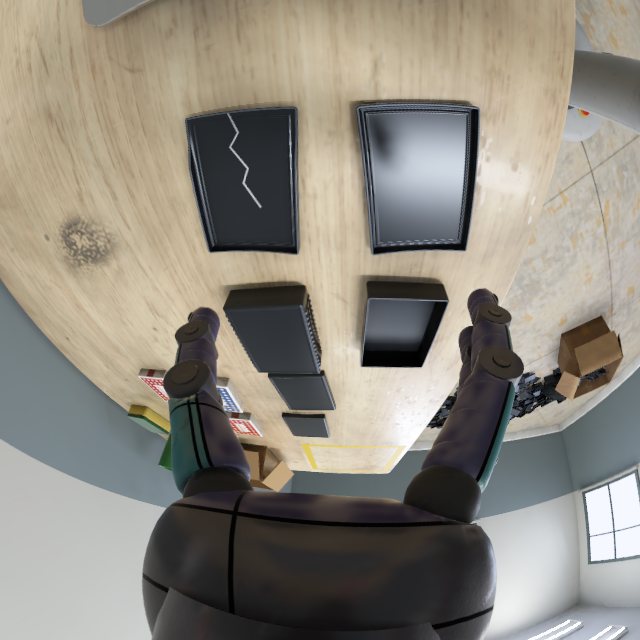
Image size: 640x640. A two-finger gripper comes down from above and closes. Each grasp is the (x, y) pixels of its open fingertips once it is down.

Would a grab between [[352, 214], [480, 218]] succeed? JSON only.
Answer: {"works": true}

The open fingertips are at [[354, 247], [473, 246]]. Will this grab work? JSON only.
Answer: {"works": false, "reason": "off_balance"}

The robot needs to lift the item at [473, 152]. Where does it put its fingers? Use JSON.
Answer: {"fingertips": [[347, 185], [486, 183]]}

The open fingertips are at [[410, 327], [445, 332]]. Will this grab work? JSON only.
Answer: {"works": true}

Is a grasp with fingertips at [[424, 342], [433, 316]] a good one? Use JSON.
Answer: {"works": false, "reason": "too_narrow"}

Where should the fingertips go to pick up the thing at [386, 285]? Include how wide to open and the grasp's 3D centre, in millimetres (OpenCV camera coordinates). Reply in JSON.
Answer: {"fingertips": [[418, 324], [443, 325]], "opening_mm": 25, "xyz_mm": [101, 5, 241]}

